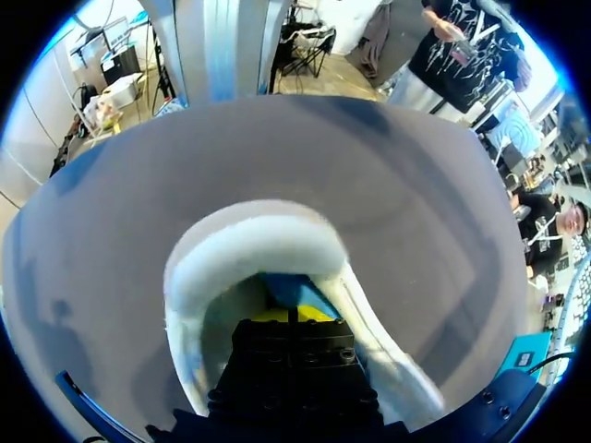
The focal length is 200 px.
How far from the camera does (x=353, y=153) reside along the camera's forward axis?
0.698ft

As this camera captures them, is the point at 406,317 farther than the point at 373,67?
No

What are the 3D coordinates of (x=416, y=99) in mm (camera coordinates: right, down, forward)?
(533, -554, 594)

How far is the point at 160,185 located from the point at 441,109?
39.07 inches

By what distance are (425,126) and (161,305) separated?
1.596 feet

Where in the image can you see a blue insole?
[297, 291]

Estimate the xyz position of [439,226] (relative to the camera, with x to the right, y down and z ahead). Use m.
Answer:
(0.190, 0.001, 0.205)

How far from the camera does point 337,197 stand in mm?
187

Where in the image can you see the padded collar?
[250,244]

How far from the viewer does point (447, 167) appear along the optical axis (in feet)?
0.85

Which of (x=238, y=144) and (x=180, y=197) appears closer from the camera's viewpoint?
(x=180, y=197)

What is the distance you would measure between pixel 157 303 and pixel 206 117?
21.0 centimetres

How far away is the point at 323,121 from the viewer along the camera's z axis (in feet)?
0.73

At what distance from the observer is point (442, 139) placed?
29.2 centimetres

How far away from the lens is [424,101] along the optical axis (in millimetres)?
578

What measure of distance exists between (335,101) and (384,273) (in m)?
0.25

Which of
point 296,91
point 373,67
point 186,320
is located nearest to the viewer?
point 186,320

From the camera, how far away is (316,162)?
0.20m

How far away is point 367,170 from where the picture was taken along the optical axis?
0.683ft
